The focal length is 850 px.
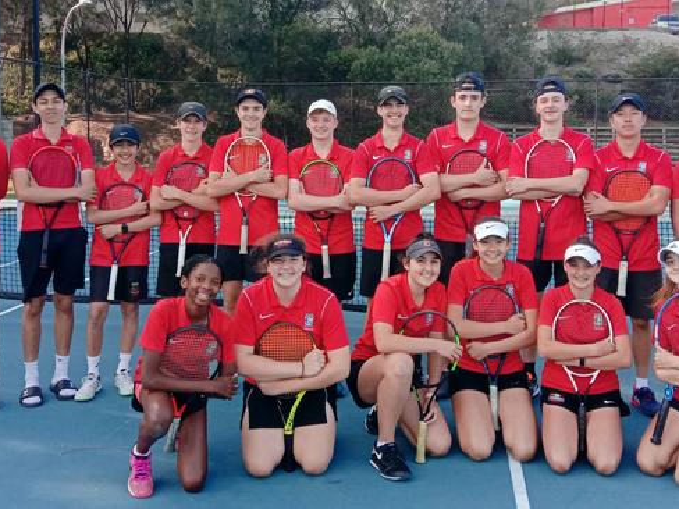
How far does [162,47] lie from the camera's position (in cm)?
3068

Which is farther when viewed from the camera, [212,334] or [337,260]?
[337,260]

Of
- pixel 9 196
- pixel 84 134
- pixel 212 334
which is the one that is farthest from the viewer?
pixel 84 134

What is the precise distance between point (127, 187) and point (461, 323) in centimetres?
237

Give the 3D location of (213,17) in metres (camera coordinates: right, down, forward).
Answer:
(-4.10, -7.74, 27.81)

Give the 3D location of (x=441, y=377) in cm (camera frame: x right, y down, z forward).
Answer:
(54, 65, 445)

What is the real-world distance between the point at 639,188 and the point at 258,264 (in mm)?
2304

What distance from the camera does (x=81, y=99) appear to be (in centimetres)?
2647

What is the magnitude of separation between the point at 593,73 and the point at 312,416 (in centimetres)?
3332

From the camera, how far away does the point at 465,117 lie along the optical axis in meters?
5.20

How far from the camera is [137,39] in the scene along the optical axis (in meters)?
31.3

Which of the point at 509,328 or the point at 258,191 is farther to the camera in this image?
the point at 258,191

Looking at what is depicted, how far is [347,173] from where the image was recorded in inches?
211

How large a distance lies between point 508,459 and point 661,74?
100ft

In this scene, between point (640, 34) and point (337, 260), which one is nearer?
point (337, 260)

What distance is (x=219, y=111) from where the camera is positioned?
70.7ft

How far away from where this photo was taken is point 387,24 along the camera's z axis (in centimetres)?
2987

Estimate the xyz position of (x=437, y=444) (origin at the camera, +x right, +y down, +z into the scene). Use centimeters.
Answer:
(51, 99, 438)

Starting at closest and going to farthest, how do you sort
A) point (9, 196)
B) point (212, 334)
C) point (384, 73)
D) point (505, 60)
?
1. point (212, 334)
2. point (9, 196)
3. point (384, 73)
4. point (505, 60)

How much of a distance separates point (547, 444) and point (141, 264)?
280 centimetres

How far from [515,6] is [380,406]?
3014cm

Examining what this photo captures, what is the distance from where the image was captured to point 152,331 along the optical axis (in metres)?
4.09

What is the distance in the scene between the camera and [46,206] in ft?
17.3
